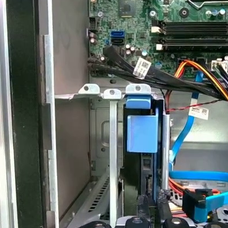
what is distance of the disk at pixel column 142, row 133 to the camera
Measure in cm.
Roughly 15.8 centimetres.
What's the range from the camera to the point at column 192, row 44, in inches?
Close to 10.2 inches.
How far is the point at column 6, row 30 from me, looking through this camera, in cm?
15.1 centimetres or so.
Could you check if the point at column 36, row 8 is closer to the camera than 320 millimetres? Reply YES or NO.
YES.
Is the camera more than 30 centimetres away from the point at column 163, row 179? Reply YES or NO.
NO.
